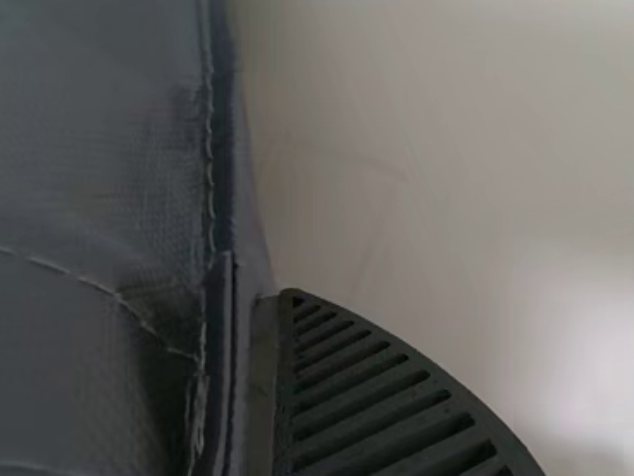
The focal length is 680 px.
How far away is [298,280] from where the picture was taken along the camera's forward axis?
230 millimetres

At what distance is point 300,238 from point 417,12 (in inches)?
3.29

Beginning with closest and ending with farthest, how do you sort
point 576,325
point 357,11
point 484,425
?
point 484,425, point 576,325, point 357,11

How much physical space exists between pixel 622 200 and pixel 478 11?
77 millimetres

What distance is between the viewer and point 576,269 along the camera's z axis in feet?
0.568

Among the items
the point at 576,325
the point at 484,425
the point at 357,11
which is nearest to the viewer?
the point at 484,425

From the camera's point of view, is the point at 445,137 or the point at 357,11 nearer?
the point at 445,137

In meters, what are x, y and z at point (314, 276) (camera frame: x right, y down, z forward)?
(-0.001, 0.013, 0.226)

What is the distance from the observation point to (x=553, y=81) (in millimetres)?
189

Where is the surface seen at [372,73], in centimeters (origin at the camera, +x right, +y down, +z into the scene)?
(1.9, -5.5, 23.1)

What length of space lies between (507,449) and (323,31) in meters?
0.198

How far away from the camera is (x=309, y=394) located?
0.092m

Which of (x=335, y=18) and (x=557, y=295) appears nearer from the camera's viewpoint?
(x=557, y=295)

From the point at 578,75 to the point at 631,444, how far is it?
95 millimetres

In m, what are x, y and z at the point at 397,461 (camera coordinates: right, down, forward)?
(0.009, 0.027, 0.080)

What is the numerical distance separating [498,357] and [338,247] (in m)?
0.066

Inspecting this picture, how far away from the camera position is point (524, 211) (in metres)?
0.185

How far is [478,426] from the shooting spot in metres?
0.084

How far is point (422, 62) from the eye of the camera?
0.219m

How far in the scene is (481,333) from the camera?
185mm

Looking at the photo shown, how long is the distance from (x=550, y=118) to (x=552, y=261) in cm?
4.0

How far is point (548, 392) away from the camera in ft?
0.558

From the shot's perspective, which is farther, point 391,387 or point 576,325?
point 576,325
